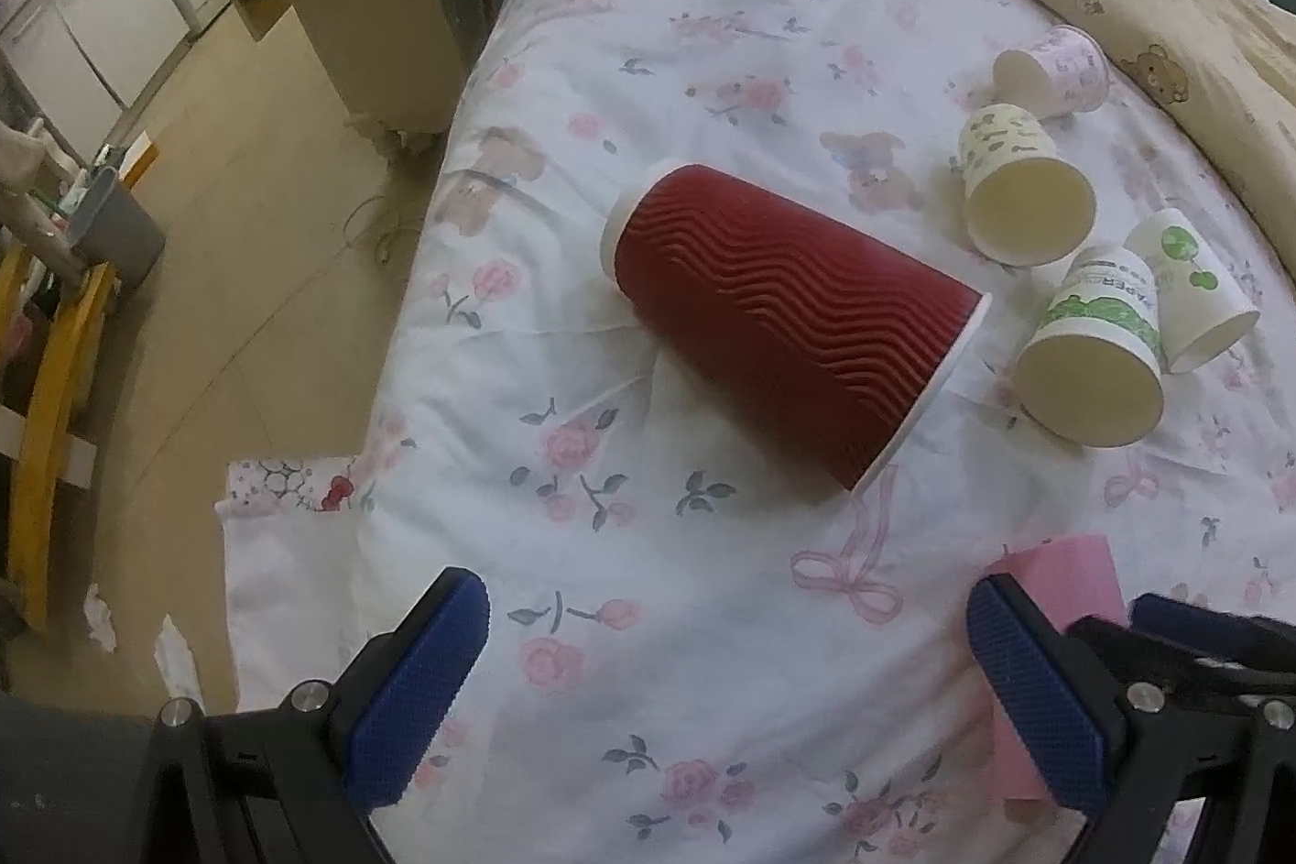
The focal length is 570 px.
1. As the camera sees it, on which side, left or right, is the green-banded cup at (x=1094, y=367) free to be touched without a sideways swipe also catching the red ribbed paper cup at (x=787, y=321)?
right
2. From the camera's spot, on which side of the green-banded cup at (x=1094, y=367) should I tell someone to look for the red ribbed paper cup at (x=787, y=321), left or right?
left
